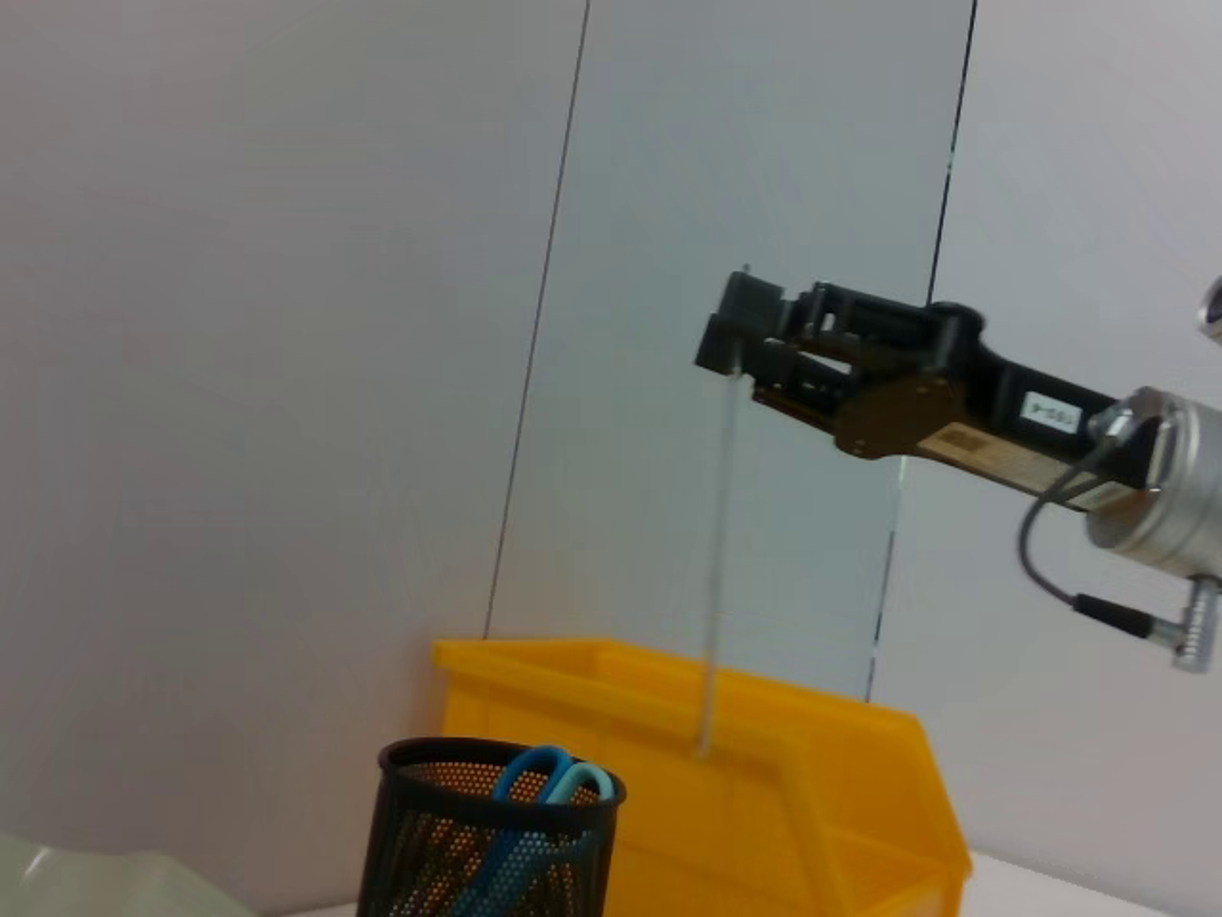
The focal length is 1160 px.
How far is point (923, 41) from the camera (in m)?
0.870
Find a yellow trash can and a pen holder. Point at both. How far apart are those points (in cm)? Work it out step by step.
Yellow trash can: pixel (812, 812), depth ≈ 43.6 cm
Pen holder: pixel (455, 851), depth ≈ 34.9 cm
Difference in the image plane ≈ 12.3 cm
Depth difference = 43.6 - 34.9 = 8.7 cm
Total distance = √(difference in the image plane² + depth difference²) = √(12.3² + 8.7²) = 15.1 cm
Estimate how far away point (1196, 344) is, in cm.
78.6
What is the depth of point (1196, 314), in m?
0.789
